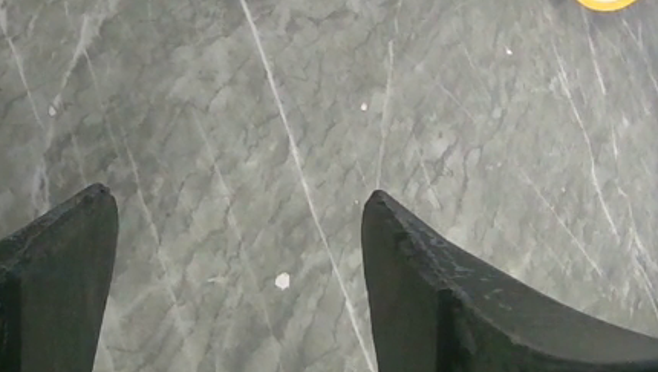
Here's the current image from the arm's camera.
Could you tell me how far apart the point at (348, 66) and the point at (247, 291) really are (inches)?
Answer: The distance of the point at (348, 66) from the point at (247, 291) is about 4.9 inches.
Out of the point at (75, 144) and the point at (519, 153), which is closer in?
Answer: Checking the point at (75, 144) against the point at (519, 153), the one with less depth is the point at (75, 144).
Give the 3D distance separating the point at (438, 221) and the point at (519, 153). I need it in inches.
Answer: The distance from the point at (438, 221) to the point at (519, 153) is 3.3 inches.
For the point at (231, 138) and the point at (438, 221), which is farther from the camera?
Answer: Given the point at (231, 138) and the point at (438, 221), the farther one from the lens is the point at (438, 221).
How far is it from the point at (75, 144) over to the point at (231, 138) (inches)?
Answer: A straight line from the point at (75, 144) to the point at (231, 138) would be 2.6 inches long.
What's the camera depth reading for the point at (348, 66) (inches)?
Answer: The z-distance from the camera to the point at (348, 66) is 12.6 inches.
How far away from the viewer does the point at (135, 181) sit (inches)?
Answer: The camera sees the point at (135, 181) at a depth of 9.4 inches.
